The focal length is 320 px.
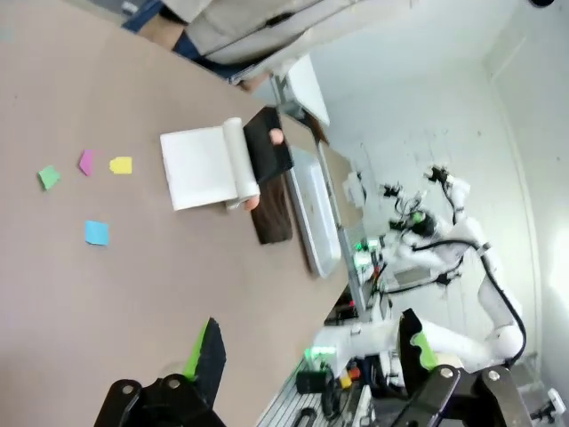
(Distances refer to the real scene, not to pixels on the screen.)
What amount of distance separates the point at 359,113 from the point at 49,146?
3.878 meters

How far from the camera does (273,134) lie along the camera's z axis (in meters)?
0.369

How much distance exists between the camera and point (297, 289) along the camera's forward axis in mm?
697

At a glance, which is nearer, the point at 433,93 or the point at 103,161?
the point at 103,161

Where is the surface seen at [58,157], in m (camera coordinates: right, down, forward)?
(-0.210, -0.057, 0.245)

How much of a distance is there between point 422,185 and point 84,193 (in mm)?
3757

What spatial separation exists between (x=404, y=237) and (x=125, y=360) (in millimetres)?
943

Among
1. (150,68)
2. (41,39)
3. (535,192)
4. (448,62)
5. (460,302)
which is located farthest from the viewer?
(460,302)

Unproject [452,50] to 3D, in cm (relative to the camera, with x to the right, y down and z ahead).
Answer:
(176.3, -175.8, 273.5)

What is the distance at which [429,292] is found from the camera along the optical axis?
3431 mm

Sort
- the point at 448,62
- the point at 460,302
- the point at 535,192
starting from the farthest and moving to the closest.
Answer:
the point at 460,302, the point at 448,62, the point at 535,192

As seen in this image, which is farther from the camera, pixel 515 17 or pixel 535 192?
pixel 535 192

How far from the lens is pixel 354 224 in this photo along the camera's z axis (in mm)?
2570

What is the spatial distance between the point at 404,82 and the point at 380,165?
1079mm

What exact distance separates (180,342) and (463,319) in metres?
3.866

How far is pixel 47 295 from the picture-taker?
20.9cm

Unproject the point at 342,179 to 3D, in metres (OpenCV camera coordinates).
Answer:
(0.477, -0.320, 2.597)

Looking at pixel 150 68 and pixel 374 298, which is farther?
pixel 374 298

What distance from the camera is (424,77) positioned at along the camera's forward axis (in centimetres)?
336.0

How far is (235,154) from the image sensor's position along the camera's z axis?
1.350ft

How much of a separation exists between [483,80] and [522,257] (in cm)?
213.2

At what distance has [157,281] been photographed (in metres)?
0.335

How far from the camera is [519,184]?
3.010 metres
